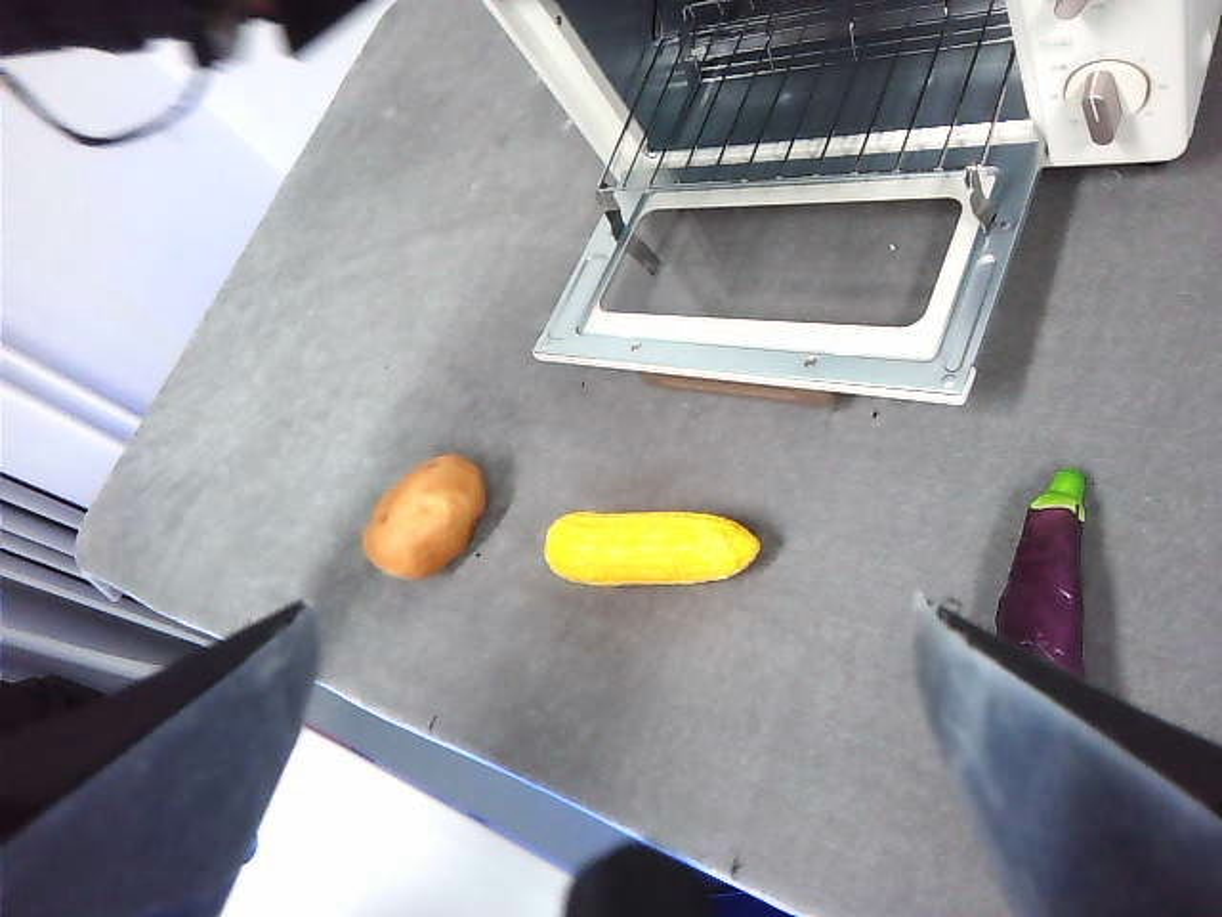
The purple eggplant is the target. Does the orange-brown rounded vegetable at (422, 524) need to go farther from the camera or closer to it to reach it? Answer with one word.
closer
The camera is staying still. Which way should the purple eggplant move so it's centred from side to side in the photo?
left
Where the purple eggplant is the reference, is the orange-brown rounded vegetable right or left of it in the photo?
left
Is the orange-brown rounded vegetable more than 4 centimeters wide from edge to edge?
yes
